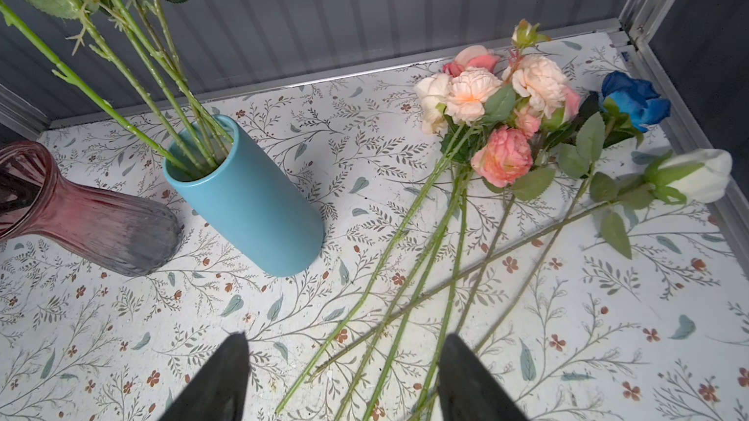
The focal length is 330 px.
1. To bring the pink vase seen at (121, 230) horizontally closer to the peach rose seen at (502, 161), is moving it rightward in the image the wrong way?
No
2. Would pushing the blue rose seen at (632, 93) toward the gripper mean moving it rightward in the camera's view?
No
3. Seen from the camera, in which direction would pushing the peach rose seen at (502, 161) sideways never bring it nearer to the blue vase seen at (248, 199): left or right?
Right
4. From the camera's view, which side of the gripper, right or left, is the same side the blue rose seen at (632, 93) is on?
Right
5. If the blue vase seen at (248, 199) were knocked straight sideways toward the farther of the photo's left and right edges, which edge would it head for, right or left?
Right
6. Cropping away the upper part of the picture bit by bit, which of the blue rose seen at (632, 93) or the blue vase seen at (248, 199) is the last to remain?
The blue vase
